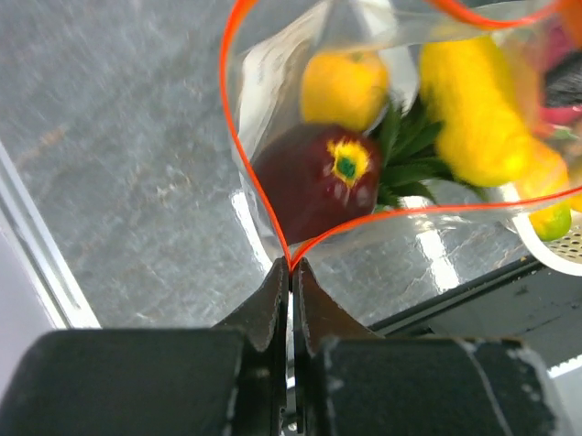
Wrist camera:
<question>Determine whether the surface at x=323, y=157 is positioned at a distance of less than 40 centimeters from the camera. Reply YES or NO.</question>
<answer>YES</answer>
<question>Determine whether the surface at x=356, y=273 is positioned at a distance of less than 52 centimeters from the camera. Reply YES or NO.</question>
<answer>YES</answer>
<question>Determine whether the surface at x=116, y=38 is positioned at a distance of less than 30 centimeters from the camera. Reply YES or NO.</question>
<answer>NO</answer>
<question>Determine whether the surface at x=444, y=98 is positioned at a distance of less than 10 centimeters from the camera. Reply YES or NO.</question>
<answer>NO</answer>
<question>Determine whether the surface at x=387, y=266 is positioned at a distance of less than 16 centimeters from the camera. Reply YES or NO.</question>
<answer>NO</answer>
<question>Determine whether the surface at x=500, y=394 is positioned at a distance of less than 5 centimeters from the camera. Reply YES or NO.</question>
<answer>YES</answer>
